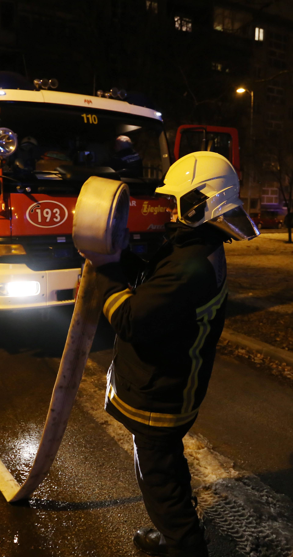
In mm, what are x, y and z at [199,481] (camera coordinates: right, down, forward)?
(328, 1265, 2789)

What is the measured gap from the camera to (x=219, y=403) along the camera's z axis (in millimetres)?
3973

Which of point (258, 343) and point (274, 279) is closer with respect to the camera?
point (258, 343)

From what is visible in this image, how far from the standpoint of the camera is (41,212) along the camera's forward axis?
473 cm

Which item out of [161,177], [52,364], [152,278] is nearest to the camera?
[152,278]

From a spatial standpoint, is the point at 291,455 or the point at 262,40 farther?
the point at 262,40

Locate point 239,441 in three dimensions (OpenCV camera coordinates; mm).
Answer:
(689, 1209, 3324)

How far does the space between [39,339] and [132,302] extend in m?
4.25

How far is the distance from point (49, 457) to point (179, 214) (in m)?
1.46

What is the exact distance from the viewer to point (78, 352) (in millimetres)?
2129

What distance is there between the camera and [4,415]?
3635 millimetres

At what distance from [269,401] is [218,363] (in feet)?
3.32

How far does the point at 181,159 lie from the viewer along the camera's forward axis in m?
1.90

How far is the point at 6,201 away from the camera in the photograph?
456cm

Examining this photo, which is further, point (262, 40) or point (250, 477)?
point (262, 40)

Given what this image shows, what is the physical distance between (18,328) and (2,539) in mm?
3963

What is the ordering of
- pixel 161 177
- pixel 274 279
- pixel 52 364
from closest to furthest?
pixel 52 364 < pixel 161 177 < pixel 274 279

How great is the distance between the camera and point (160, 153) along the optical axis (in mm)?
6141

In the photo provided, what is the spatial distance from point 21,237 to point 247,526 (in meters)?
3.45

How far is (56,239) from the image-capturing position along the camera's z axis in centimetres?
491

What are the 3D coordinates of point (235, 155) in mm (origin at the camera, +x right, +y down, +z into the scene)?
(1295, -1775, 6496)

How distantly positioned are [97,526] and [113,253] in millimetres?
1596

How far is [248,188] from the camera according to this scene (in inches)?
1773
